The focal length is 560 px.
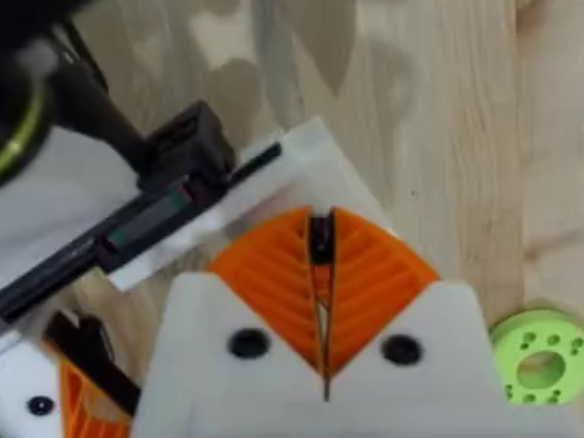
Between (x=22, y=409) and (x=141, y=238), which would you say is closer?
(x=141, y=238)

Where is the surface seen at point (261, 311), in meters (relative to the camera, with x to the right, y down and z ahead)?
(-0.008, 0.026, 0.156)

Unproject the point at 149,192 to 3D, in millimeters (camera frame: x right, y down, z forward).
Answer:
(-44, -8, 174)

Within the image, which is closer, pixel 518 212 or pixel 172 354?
pixel 172 354

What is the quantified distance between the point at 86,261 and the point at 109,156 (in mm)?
37

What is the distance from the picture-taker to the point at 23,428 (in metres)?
0.225

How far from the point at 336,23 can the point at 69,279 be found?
22.4 cm

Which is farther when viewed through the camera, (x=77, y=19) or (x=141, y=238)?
(x=77, y=19)

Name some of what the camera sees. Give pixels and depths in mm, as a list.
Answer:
- green disc [543, 360]: 443 mm

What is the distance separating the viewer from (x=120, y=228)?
0.576 feet

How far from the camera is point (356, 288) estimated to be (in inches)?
6.45

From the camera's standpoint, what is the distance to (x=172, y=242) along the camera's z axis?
181 millimetres

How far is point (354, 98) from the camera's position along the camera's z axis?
1.163 feet

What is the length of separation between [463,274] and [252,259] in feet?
0.913

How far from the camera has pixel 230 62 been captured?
344 millimetres

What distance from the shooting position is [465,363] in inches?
5.32

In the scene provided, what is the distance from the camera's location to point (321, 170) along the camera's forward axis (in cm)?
18.8

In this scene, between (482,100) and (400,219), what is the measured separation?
0.318 ft
